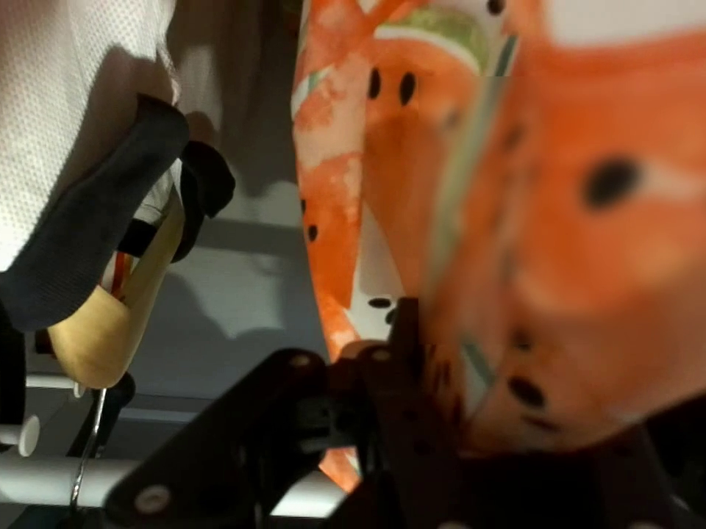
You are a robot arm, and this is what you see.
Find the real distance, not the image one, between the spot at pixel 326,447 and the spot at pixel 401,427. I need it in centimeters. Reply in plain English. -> The distance is about 3.4 cm.
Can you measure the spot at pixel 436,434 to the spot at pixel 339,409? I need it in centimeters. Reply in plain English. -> I get 3.3 cm.
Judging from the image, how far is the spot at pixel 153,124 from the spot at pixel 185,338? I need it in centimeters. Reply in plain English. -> Looks like 34.3 cm.
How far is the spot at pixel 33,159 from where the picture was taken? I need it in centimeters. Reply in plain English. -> Estimated at 17.5 cm.
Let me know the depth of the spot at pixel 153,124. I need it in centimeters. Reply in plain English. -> Estimated at 24.0 cm.
